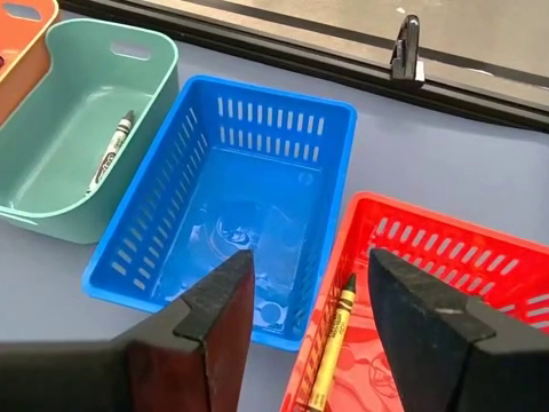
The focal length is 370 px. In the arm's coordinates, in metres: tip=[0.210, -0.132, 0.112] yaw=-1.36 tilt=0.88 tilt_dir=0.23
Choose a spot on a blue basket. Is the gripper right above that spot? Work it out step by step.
Blue basket: at (239, 181)
Spot straight below the gripper: (308, 320)
Error right in the picture ~ -0.044 m
Error up in the picture ~ 0.111 m
Picture right, in the arm's axes = (cos(yaw), sin(yaw)) = (cos(-1.36), sin(-1.36)) = (0.209, -0.978)
Picture up, in the arm's axes = (-sin(yaw), cos(yaw)) = (0.978, 0.209)
Move = error right * picture right + error up * picture up = -0.044 * (0.209, -0.978) + 0.111 * (0.978, 0.209) = (0.099, 0.066) m
Target = tip + move = (0.210, -0.132) + (0.099, 0.066) = (0.309, -0.066) m
Length of the move = sqrt(0.099**2 + 0.066**2) = 0.119 m
Lined up (within 0.02 m)? 0.119 >= 0.02, so no
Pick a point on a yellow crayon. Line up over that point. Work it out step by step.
Yellow crayon: at (323, 382)
Spot straight below the gripper: (308, 320)
Error right in the picture ~ 0.010 m
Error up in the picture ~ -0.022 m
Picture right, in the arm's axes = (cos(yaw), sin(yaw)) = (cos(-1.36), sin(-1.36)) = (0.209, -0.978)
Picture up, in the arm's axes = (-sin(yaw), cos(yaw)) = (0.978, 0.209)
Move = error right * picture right + error up * picture up = 0.010 * (0.209, -0.978) + (-0.022) * (0.978, 0.209) = (-0.019, -0.014) m
Target = tip + move = (0.210, -0.132) + (-0.019, -0.014) = (0.191, -0.146) m
Length of the move = sqrt((-0.019)**2 + (-0.014)**2) = 0.024 m
Lined up to begin with (within 0.02 m)? 0.024 >= 0.02, so no
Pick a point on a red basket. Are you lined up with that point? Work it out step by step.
Red basket: at (501, 268)
Spot straight below the gripper: (308, 320)
Error right in the picture ~ 0.107 m
Error up in the picture ~ 0.033 m
Picture right, in the arm's axes = (cos(yaw), sin(yaw)) = (cos(-1.36), sin(-1.36)) = (0.209, -0.978)
Picture up, in the arm's axes = (-sin(yaw), cos(yaw)) = (0.978, 0.209)
Move = error right * picture right + error up * picture up = 0.107 * (0.209, -0.978) + 0.033 * (0.978, 0.209) = (0.055, -0.098) m
Target = tip + move = (0.210, -0.132) + (0.055, -0.098) = (0.265, -0.230) m
Length of the move = sqrt(0.055**2 + (-0.098)**2) = 0.112 m
Lined up (within 0.02 m)? 0.112 >= 0.02, so no
